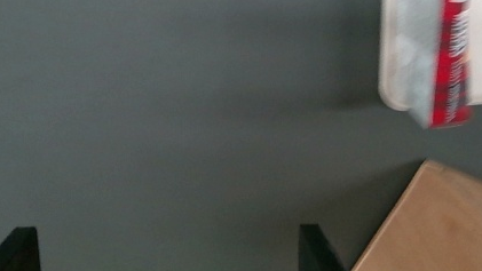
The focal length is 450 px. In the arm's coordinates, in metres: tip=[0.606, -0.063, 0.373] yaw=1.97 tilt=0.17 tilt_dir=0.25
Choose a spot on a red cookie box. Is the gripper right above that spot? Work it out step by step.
Red cookie box: at (442, 10)
Spot straight below the gripper: (193, 26)
Offset right in the image ≈ 0.234 m
Offset up in the image ≈ 0.032 m
Image right, in the arm's axes = (cos(yaw), sin(yaw)) = (cos(1.97), sin(1.97)) = (-0.389, 0.921)
Image up, in the arm's axes = (-sin(yaw), cos(yaw)) = (-0.921, -0.389)
Move = offset right × image right + offset up × image up = 0.234 × (-0.389, 0.921) + 0.032 × (-0.921, -0.389) = (-0.120, 0.203) m
Target = tip + move = (0.606, -0.063) + (-0.120, 0.203) = (0.486, 0.140) m
Length of the move = √((-0.120)² + 0.203²) = 0.236 m
Lined up (within 0.02 m)? 0.236 ≥ 0.02, so no
